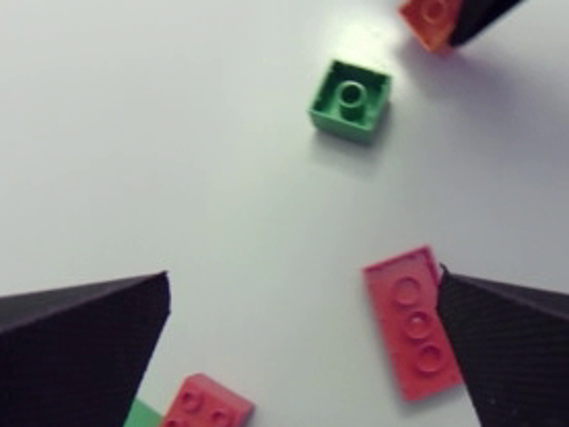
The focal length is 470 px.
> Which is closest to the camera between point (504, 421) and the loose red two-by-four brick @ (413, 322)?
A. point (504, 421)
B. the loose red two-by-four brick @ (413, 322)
A
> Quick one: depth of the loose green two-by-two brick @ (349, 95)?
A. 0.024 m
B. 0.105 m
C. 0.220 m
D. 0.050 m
C
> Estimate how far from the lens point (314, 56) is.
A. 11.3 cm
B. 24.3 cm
B
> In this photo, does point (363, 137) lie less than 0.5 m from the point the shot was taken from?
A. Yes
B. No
A
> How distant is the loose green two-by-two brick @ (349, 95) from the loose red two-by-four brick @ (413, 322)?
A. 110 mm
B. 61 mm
A
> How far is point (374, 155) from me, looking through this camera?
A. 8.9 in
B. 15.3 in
A
